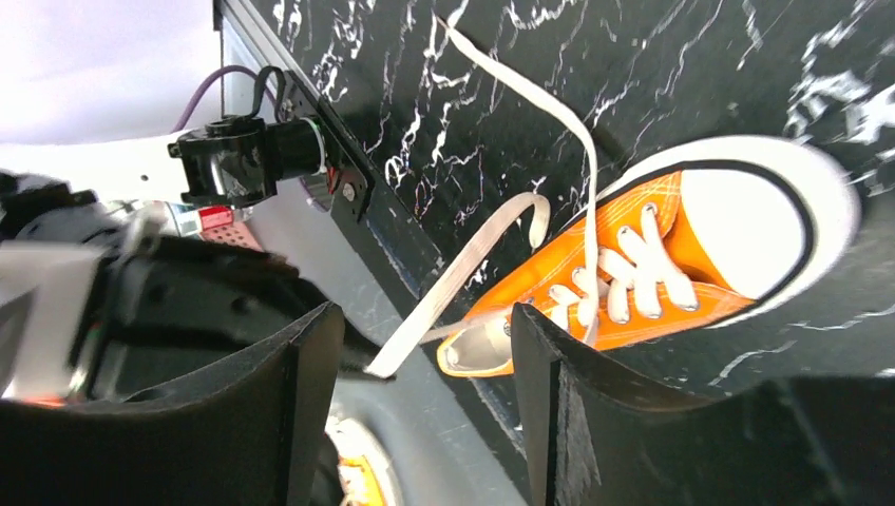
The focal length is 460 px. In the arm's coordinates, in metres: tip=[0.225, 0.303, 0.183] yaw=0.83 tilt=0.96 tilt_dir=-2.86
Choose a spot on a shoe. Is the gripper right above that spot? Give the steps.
Shoe: pixel (728, 216)
Where the gripper would land: (627, 224)
Error right in the image ≈ 0.042 m
Error up in the image ≈ 0.016 m
Image right, in the arm's axes = (cos(yaw), sin(yaw)) = (cos(0.83), sin(0.83)) = (0.675, 0.738)
Image up, in the arm's axes = (-sin(yaw), cos(yaw)) = (-0.738, 0.675)
Move = error right × image right + error up × image up = 0.042 × (0.675, 0.738) + 0.016 × (-0.738, 0.675) = (0.017, 0.042) m
New position = tip + move = (0.225, 0.303) + (0.017, 0.042) = (0.242, 0.345) m
Length of the move = √(0.017² + 0.042²) = 0.045 m
Lined up (within 0.02 m)? 0.045 ≥ 0.02, so no
